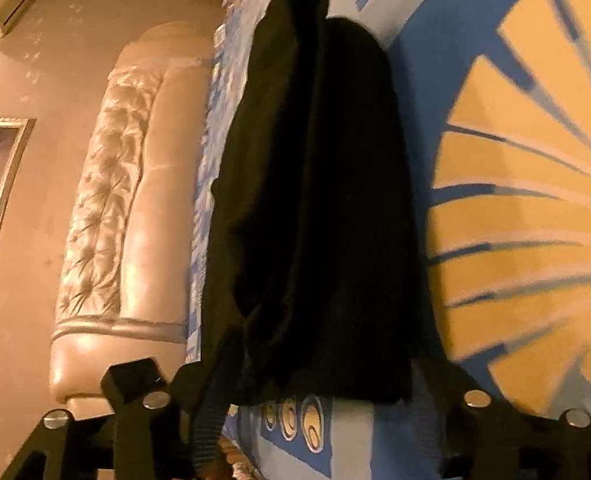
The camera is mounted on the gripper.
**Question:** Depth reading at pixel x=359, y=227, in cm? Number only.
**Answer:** 12.4

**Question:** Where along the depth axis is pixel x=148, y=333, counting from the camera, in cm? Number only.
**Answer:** 113.4

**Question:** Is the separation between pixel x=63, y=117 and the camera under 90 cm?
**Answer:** No

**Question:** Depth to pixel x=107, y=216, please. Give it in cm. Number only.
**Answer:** 130.9

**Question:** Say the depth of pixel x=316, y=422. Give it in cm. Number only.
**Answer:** 18.1

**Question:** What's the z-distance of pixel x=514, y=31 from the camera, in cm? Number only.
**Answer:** 7.9

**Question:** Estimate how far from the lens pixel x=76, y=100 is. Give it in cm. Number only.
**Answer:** 167.2

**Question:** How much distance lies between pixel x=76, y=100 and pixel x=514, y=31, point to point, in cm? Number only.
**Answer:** 221.9

